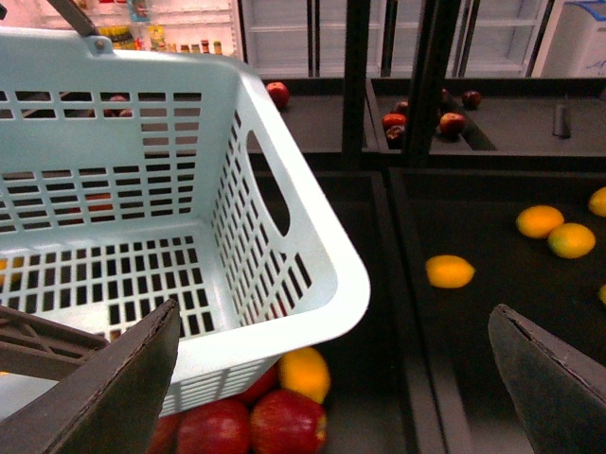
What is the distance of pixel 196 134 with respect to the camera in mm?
359

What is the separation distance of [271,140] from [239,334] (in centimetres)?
15.4

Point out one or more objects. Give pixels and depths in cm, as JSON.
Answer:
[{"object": "orange-yellow fruit", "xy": [303, 372], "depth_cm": 38.3}]

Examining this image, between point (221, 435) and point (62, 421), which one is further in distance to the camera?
point (221, 435)

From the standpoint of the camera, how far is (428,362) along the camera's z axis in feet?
1.398

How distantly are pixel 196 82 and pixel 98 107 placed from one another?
0.085 m

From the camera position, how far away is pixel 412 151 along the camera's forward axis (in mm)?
822

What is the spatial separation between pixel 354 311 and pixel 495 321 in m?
0.088

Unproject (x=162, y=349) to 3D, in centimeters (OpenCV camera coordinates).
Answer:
(-3.3, 2.7, 8.7)

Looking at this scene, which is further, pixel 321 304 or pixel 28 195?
pixel 28 195

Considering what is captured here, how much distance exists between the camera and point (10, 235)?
1.207 feet

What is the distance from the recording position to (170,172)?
0.380 m

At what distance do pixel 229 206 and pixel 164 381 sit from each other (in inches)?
11.18

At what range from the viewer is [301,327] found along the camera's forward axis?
0.170m

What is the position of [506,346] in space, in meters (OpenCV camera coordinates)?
(0.050, 0.028, 0.092)

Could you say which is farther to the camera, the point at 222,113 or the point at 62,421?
the point at 222,113

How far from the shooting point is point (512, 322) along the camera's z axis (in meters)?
0.090

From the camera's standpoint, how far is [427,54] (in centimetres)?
70.0
